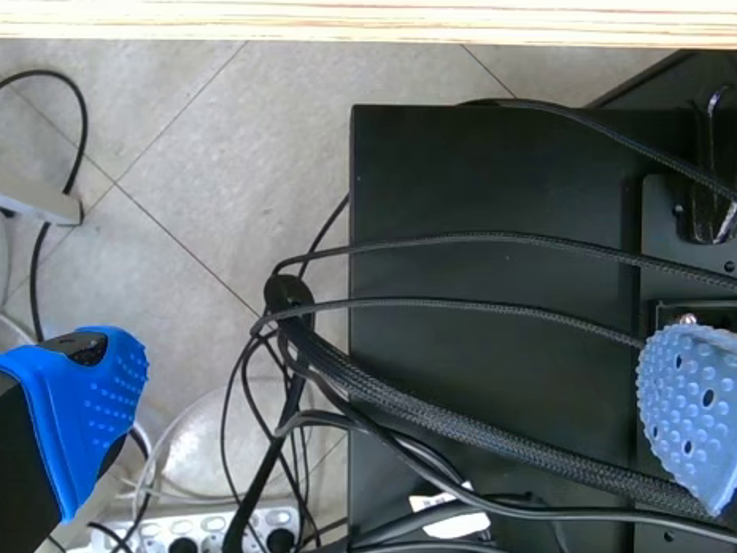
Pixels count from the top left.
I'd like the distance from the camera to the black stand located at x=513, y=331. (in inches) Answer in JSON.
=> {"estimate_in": 13.8}
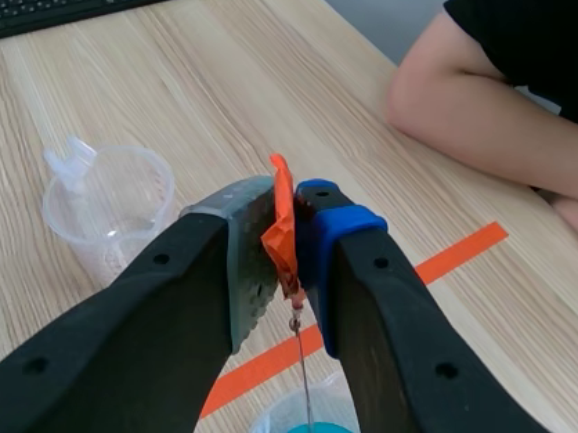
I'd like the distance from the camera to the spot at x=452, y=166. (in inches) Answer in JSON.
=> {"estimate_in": 21.5}
